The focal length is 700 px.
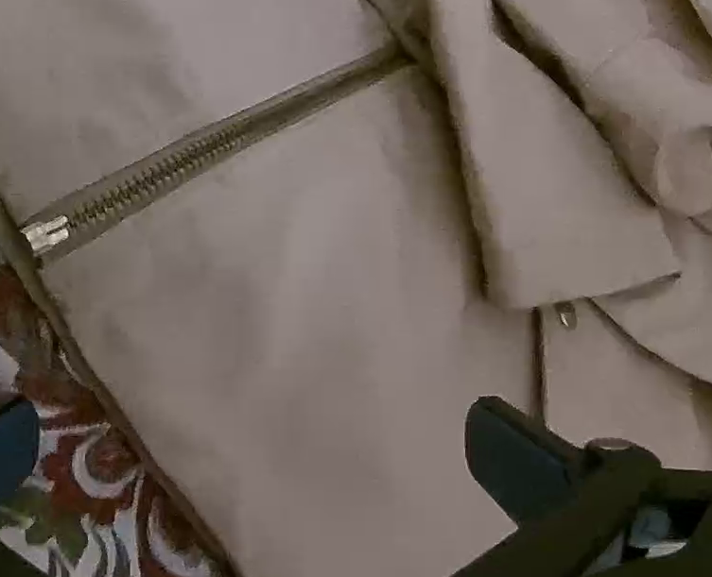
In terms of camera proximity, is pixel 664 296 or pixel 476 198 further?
pixel 664 296

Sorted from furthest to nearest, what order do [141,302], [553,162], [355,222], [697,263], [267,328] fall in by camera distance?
[697,263]
[553,162]
[355,222]
[267,328]
[141,302]

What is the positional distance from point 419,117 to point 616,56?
13.2 cm

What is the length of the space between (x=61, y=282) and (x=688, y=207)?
31.1cm

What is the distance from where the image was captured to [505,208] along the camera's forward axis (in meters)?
0.266

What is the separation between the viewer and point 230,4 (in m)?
0.202

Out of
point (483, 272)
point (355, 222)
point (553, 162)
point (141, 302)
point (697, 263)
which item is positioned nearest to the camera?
point (141, 302)

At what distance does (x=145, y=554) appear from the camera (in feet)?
0.510

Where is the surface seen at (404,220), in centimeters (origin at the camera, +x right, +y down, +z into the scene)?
(1.6, -2.2, 23.1)

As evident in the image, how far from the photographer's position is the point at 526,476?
11.4cm

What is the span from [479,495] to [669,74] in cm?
24.0

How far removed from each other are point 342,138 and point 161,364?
9.8 centimetres

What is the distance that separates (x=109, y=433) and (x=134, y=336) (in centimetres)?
2.5

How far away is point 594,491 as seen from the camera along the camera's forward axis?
83 millimetres

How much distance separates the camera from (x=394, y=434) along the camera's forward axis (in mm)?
204

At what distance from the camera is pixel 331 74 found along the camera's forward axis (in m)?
0.226

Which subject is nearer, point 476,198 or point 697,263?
point 476,198

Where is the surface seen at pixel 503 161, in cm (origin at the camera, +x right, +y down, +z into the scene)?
(6.0, -5.0, 27.6)

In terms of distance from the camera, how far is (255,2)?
0.211 m

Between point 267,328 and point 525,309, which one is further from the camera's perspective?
point 525,309

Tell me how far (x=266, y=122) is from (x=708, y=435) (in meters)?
0.253

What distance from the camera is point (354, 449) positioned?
192 mm

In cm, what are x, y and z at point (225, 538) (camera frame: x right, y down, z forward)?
(-3.0, 6.1, 16.0)
